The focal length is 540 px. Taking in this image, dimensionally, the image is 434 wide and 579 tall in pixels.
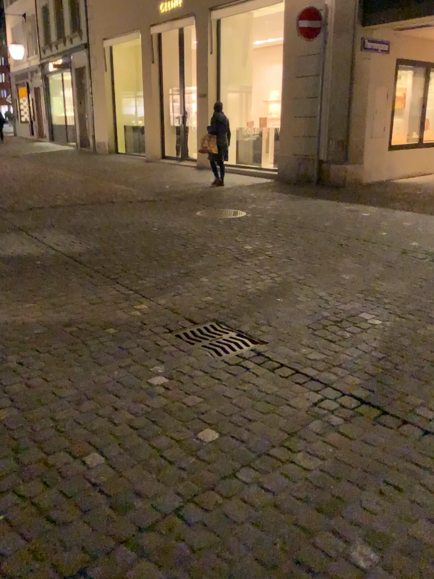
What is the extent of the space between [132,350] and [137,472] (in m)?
1.20

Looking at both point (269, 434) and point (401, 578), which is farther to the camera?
point (269, 434)

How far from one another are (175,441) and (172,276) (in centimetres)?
243

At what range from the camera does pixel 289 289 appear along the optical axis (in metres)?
4.24

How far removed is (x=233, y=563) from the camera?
164 cm

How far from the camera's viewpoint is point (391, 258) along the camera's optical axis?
16.3 feet

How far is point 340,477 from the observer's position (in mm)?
2051

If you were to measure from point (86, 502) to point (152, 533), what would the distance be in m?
0.28

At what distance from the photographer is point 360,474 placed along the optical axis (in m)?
2.07

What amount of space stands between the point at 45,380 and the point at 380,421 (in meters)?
1.67

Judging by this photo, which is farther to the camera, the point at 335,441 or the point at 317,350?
the point at 317,350

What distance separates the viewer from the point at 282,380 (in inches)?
111

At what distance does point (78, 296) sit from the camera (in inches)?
160

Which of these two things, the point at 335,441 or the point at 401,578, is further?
the point at 335,441

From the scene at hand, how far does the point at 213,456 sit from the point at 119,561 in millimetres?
619

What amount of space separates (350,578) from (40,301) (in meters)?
2.99

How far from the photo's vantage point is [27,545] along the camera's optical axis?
1693 mm

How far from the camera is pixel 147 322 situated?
143 inches

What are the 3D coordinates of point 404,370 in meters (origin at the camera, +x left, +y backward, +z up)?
(-1.01, -2.92, -0.44)

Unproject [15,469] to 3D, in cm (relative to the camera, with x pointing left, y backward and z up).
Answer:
(77, -206, -69)

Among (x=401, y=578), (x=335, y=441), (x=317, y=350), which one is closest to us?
(x=401, y=578)

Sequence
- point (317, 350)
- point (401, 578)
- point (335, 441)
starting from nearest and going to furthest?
point (401, 578) → point (335, 441) → point (317, 350)

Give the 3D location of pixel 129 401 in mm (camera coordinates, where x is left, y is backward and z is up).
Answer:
(422, -2599, -538)
